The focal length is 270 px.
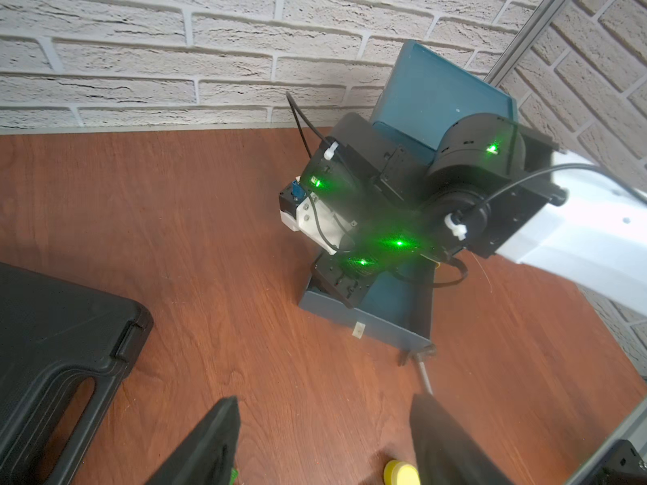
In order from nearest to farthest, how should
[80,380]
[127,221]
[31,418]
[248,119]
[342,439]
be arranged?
1. [31,418]
2. [80,380]
3. [342,439]
4. [127,221]
5. [248,119]

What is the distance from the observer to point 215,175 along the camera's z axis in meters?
0.467

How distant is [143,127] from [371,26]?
44.1 centimetres

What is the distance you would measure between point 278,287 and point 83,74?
16.01 inches

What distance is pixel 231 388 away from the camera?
1.087ft

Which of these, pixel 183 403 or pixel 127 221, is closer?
pixel 183 403

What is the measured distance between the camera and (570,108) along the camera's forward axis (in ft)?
1.919

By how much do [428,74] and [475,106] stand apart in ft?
0.239

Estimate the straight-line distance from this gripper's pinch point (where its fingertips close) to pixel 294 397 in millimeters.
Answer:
288

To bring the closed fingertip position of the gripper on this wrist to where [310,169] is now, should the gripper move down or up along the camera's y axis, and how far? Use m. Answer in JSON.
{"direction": "up", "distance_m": 0.114}

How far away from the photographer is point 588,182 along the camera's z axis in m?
0.173

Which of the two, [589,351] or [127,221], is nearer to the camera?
[127,221]

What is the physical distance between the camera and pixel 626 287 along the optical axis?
7.42 inches

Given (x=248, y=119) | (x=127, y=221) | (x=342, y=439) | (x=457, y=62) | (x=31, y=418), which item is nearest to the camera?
(x=31, y=418)

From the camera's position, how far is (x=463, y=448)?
0.211ft

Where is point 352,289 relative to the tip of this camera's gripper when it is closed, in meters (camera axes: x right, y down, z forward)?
(0.029, -0.005, 0.194)

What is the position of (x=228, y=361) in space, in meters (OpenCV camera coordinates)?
(-0.120, 0.142, 0.344)

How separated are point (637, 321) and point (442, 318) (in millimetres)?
458

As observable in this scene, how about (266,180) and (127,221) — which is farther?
(266,180)

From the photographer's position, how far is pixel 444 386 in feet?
1.322

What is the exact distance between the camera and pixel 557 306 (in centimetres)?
53.8

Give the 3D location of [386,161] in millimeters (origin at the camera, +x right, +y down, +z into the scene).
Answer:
(53, -63, 227)

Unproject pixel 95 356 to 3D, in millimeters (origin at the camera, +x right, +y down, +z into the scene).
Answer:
(-218, 102, 261)

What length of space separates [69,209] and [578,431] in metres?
0.835

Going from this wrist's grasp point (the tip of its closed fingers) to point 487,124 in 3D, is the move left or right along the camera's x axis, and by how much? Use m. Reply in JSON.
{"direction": "right", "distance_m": 0.110}

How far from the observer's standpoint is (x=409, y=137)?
284mm

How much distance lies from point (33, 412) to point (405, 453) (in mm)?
398
